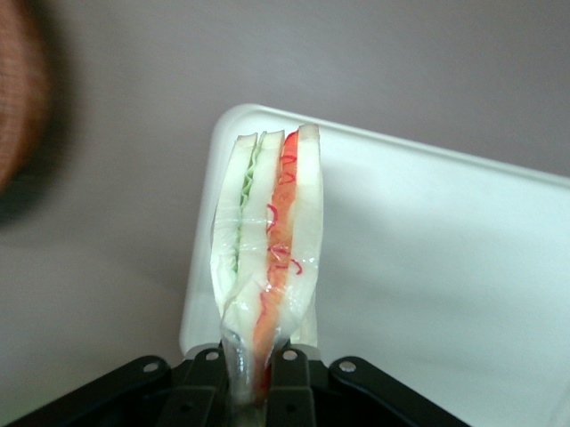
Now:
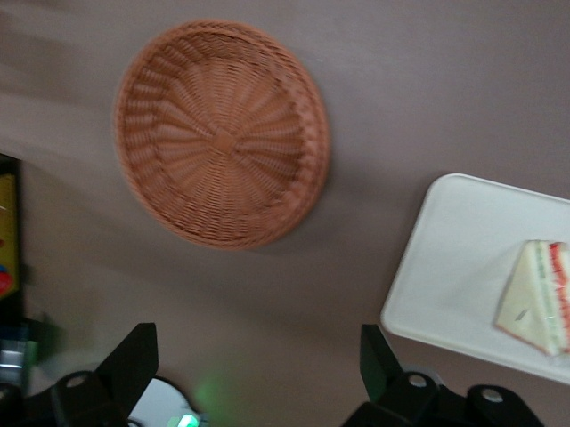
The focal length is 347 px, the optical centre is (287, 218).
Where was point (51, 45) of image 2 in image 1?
out of view
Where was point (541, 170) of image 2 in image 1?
[380, 102]
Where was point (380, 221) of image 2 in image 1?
[164, 192]
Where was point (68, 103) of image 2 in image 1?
out of view
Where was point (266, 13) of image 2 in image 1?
out of view
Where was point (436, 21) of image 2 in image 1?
out of view
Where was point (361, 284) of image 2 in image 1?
[152, 293]
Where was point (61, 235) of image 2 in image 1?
out of view
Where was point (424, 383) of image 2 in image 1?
on the gripper
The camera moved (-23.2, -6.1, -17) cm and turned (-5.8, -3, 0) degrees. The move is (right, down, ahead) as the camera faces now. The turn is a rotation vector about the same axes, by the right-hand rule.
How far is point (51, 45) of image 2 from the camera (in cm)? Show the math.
Same point in image 1: out of view, so can't triangulate
Depth ≈ 50.0 cm
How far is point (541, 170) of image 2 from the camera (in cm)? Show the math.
Same point in image 1: (380, 102)
Lens distortion: small
Without the rotation = (380, 102) rotated by (5.8, 3, 0) degrees = (404, 59)
Shift in x = 404 - 541 = -137 px
Pixels from centre = 404 - 287 = 117 px
Depth = (focal length × move right - pixels from centre × move ahead) / shift = (347 × (-23.2) - 117 × (-17)) / (-137) = (-8050.4 - (-1989)) / (-137) = -6061.4 / (-137) = 44.2 cm
